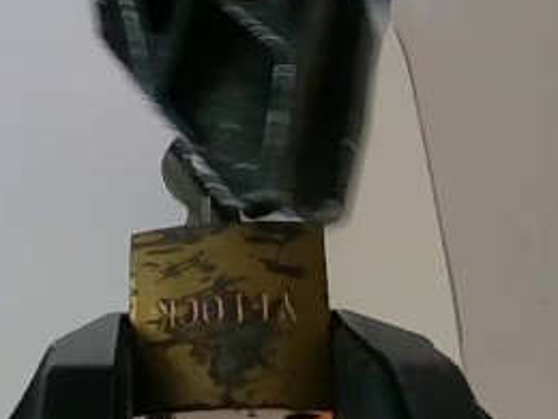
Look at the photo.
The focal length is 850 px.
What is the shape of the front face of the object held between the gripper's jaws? Roughly square
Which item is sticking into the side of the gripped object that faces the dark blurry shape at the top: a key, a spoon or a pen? Key
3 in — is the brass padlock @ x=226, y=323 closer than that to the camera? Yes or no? No.
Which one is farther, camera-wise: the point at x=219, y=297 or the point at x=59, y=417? point at x=219, y=297
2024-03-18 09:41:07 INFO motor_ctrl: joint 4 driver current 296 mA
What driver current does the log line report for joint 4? The log reports a driver current of 296 mA.
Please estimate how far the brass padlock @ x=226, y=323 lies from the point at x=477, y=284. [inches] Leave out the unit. 13.1
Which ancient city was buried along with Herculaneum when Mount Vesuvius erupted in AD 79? The city of Pompeii was buried by the eruption.
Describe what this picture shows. A worn brass padlock with upside-down lettering is held between two dark gripper jaws, with a key in it and a dark, blurry object above, against a pale background.
